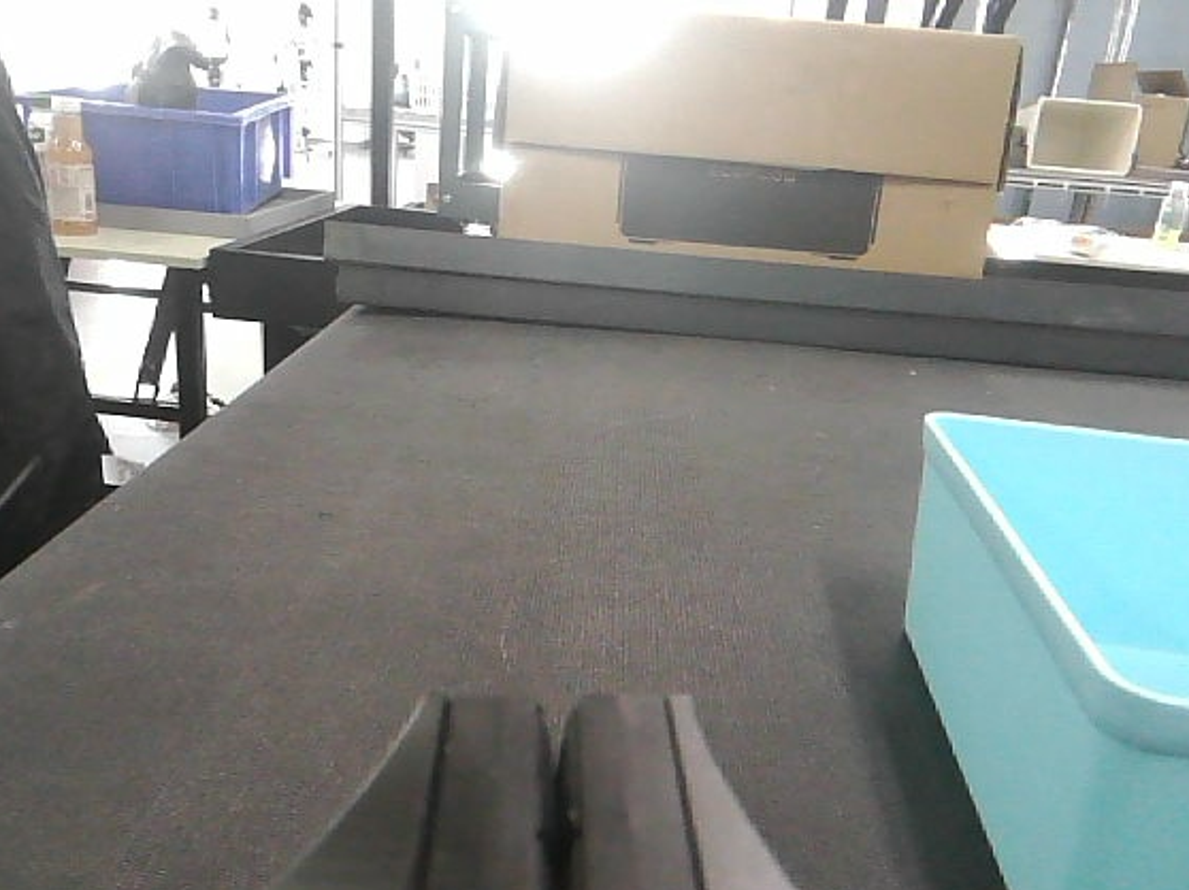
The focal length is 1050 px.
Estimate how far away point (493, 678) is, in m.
0.419
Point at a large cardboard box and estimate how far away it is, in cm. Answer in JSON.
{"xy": [751, 137], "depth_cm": 93.1}
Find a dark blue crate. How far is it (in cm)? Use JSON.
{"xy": [167, 150], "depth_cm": 144.6}
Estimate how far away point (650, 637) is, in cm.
45.7
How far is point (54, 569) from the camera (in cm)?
49.0
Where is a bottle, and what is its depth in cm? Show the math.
Pixel: (71, 173)
Opposite edges: (59, 98), (76, 235)
Size in pixels = sqrt((76 - 59)^2 + (235 - 98)^2) = 138 px
True size ≈ 17.8 cm
Distance = focal length * true size / size in pixels = 1050 * 17.8 / 138 = 135.4 cm
